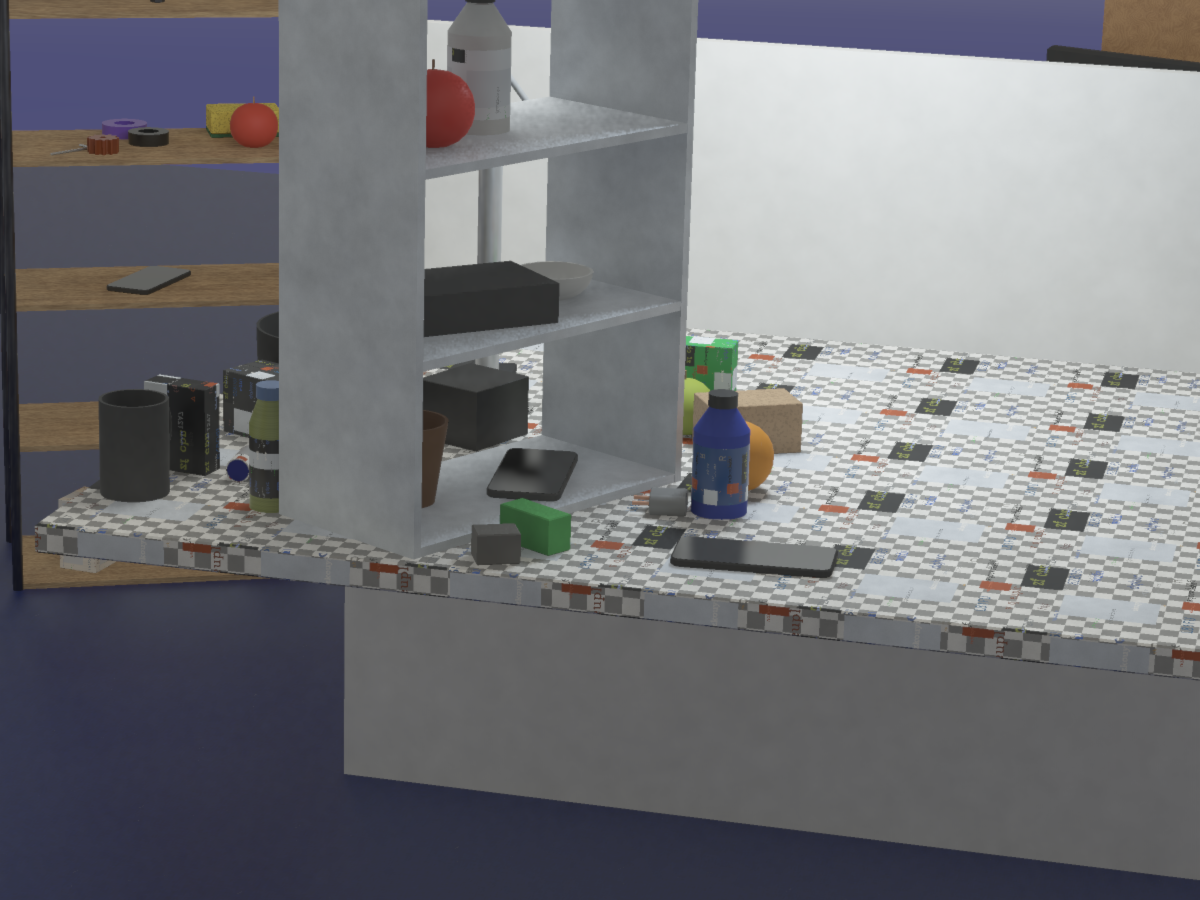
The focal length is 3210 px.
What's the camera depth reading for the mug at (134, 445)? No need to be exact.
=> 3.2 metres
How far does the battery at (239, 466) lie from the point of view of this shot? No need to be exact.
=> 3.3 metres
how far away is the surface at (728, 347) from the camera in this shot
No need to be exact.
=> 3.5 metres
Distance from the battery at (239, 466) to the block at (538, 526)? No need to be exact.
=> 0.4 metres
The block at (538, 526): less than 1.7 metres from camera? Return a boolean.
=> false
Determine whether the surface at (750, 544) is positioned at a distance of less than 1.3 metres from the camera. Return a boolean.
=> false
What is the distance between the camera and the surface at (1145, 271)? No need to be exact.
=> 3.8 metres
Of the two, the surface at (1041, 637) and the surface at (521, 678), which is closest to the camera?
=> the surface at (1041, 637)
